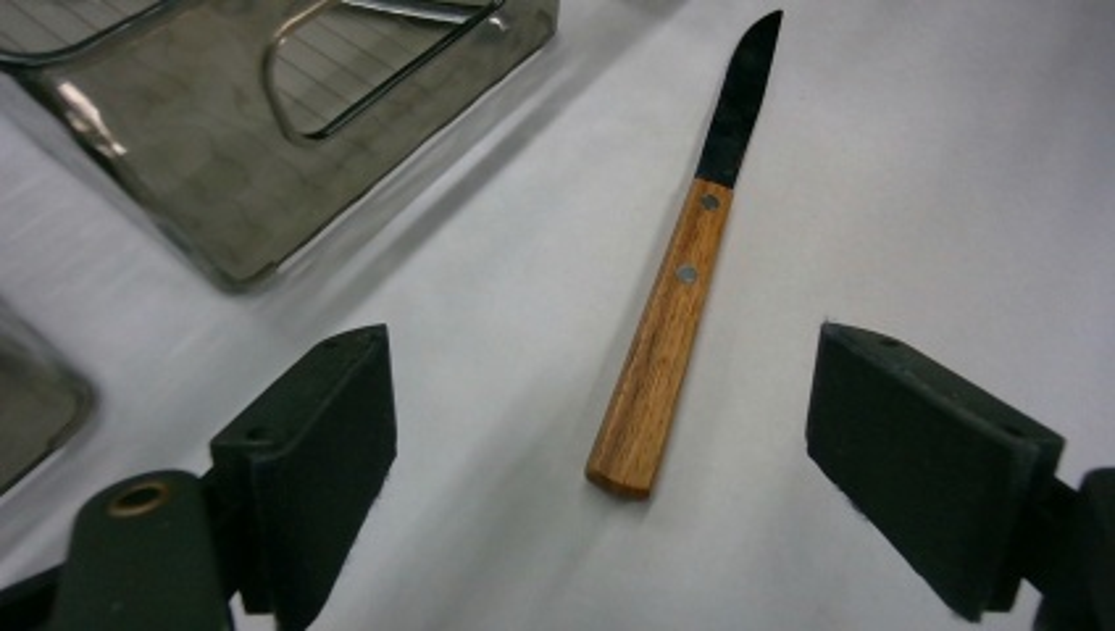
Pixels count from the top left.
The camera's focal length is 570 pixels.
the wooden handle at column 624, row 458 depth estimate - 13 cm
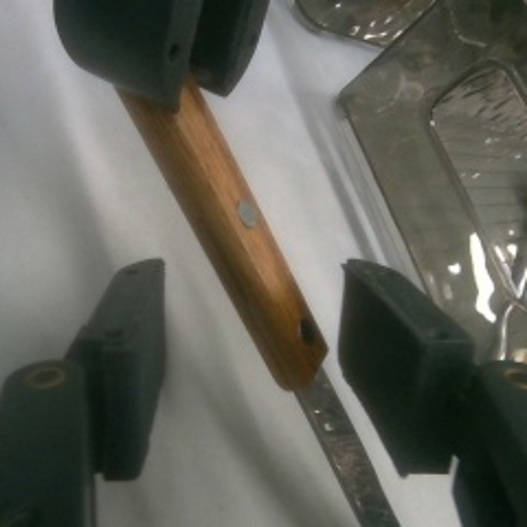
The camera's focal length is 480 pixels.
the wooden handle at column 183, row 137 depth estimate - 9 cm
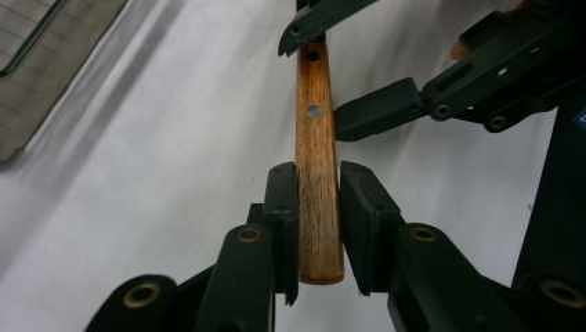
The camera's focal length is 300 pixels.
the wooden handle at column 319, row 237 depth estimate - 8 cm
